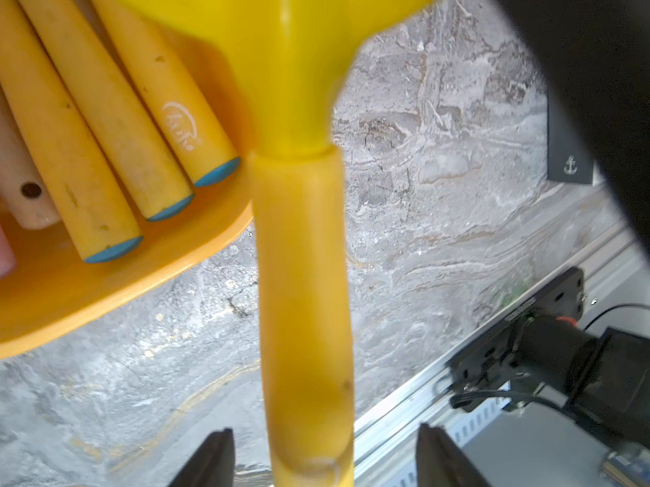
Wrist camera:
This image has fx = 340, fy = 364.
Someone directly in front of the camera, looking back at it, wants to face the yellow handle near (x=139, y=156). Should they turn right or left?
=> right
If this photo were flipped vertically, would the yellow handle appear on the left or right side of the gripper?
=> left
